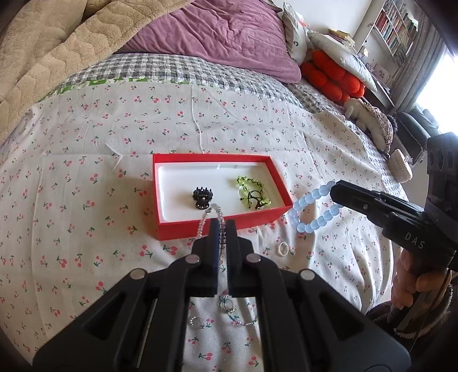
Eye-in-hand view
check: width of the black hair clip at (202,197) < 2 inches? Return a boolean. true
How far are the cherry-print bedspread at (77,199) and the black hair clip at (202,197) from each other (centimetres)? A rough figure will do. About 18 centimetres apart.
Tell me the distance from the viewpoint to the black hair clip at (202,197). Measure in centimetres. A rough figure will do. 20 centimetres from the camera.
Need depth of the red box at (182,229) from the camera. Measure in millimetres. Maybe 181 millimetres.
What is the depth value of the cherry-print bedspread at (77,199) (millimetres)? It's roughly 180 millimetres from the lens.
